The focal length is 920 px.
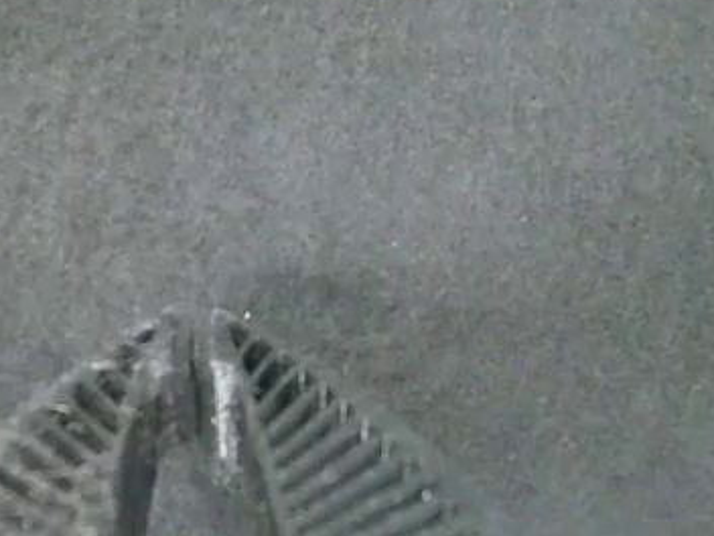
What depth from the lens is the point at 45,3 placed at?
0.13 metres

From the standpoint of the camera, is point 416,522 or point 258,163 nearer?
point 416,522

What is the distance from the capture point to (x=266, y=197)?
0.14m

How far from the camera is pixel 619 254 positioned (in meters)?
0.15

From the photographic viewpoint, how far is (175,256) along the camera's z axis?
0.451 feet

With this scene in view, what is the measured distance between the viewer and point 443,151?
0.14m

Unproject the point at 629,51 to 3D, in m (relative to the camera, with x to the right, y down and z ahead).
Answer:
(0.043, -0.034, 0.150)

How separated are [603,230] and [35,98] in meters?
0.09

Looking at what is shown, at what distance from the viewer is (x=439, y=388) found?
0.15 meters

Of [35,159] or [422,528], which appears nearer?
[422,528]

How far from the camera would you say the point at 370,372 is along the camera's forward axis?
144mm

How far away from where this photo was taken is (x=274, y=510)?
9.6 centimetres

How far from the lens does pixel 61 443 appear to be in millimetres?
101

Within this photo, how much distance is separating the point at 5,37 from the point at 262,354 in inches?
2.42

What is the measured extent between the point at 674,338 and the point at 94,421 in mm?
94

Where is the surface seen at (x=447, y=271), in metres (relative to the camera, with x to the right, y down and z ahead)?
(0.014, 0.000, 0.145)

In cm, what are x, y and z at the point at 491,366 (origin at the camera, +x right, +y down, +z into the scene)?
(2.1, 1.5, 14.7)

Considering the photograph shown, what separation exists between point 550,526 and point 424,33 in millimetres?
79

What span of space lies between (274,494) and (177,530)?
0.05 metres

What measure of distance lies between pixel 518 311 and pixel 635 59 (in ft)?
0.14

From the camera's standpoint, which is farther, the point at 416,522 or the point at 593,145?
the point at 593,145
